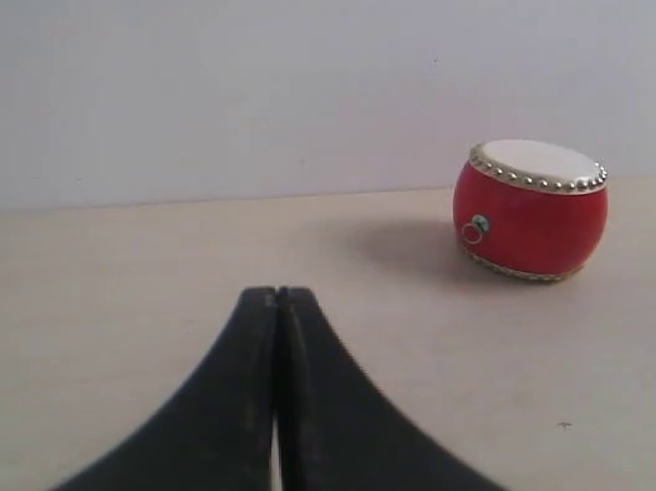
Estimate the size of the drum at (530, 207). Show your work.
True span ≈ 13.5 cm
Opposite edges: (516, 276), (543, 144)
Span in the image = sqrt((543 - 516)^2 + (276 - 144)^2) = 135 px
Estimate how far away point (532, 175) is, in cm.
53.8
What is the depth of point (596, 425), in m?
0.410
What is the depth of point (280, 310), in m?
0.104
